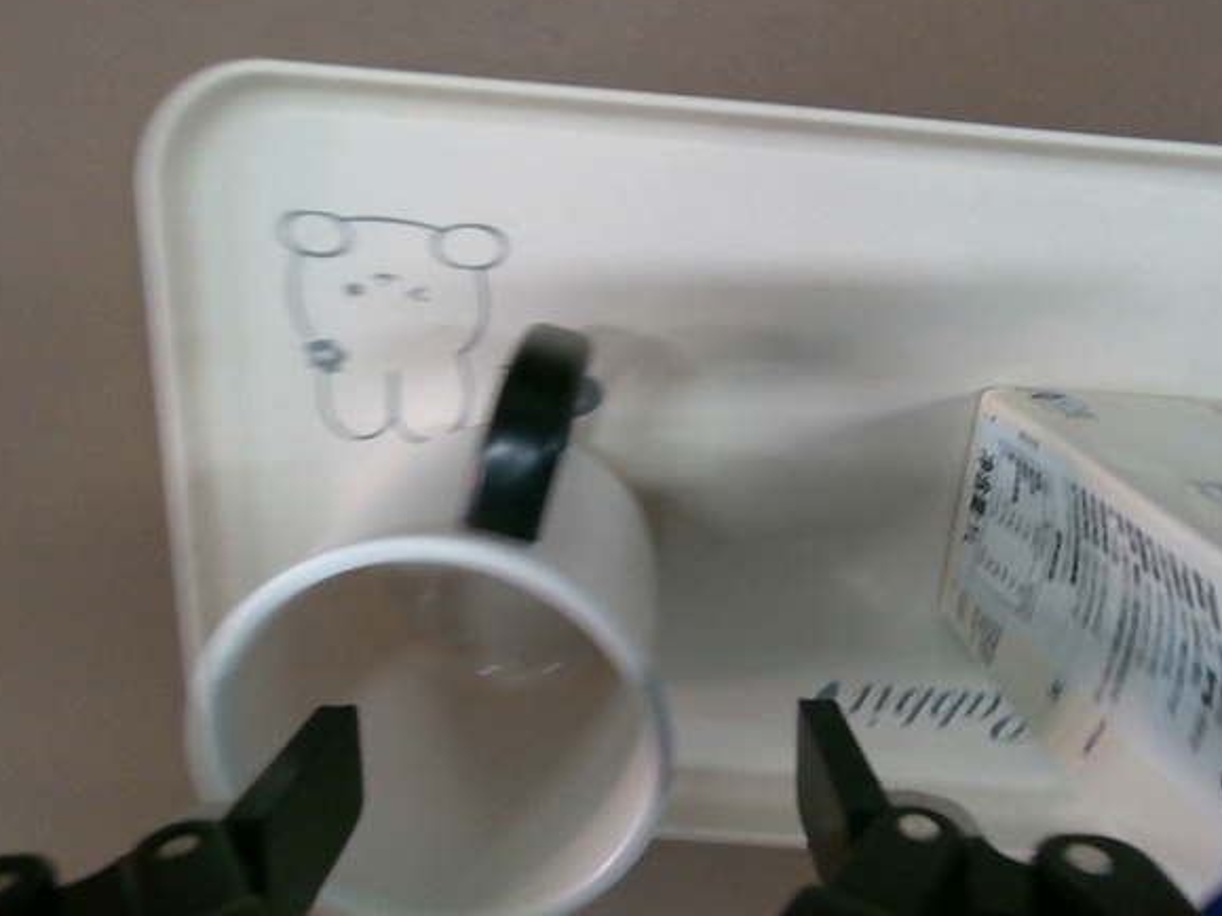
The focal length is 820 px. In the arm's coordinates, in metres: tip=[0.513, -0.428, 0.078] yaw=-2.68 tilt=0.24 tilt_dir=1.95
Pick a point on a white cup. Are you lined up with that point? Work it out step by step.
White cup: at (488, 653)
Going straight down, the gripper lands at: (603, 536)
Offset right in the picture ≈ -0.037 m
Offset up in the picture ≈ -0.038 m
Picture right, in the arm's axes = (cos(yaw), sin(yaw)) = (cos(-2.68), sin(-2.68)) = (-0.895, -0.445)
Picture up, in the arm's axes = (-sin(yaw), cos(yaw)) = (0.445, -0.895)
Move = offset right * picture right + offset up * picture up = -0.037 * (-0.895, -0.445) + (-0.038) * (0.445, -0.895) = (0.016, 0.050) m
New position = tip + move = (0.513, -0.428) + (0.016, 0.050) = (0.529, -0.378) m
Length of the move = sqrt(0.016^2 + 0.050^2) = 0.052 m
Lined up (within 0.02 m)? 0.052 >= 0.02, so no
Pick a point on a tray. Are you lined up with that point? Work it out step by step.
Tray: at (803, 288)
Going straight down, the gripper lands at: (603, 536)
Offset right in the picture ≈ 0.057 m
Offset up in the picture ≈ 0.073 m
Picture right, in the arm's axes = (cos(yaw), sin(yaw)) = (cos(-2.68), sin(-2.68)) = (-0.895, -0.445)
Picture up, in the arm's axes = (-sin(yaw), cos(yaw)) = (0.445, -0.895)
Move = offset right * picture right + offset up * picture up = 0.057 * (-0.895, -0.445) + 0.073 * (0.445, -0.895) = (-0.019, -0.091) m
New position = tip + move = (0.513, -0.428) + (-0.019, -0.091) = (0.494, -0.519) m
Length of the move = sqrt((-0.019)^2 + (-0.091)^2) = 0.093 m
Lined up (within 0.02 m)? 0.093 >= 0.02, so no
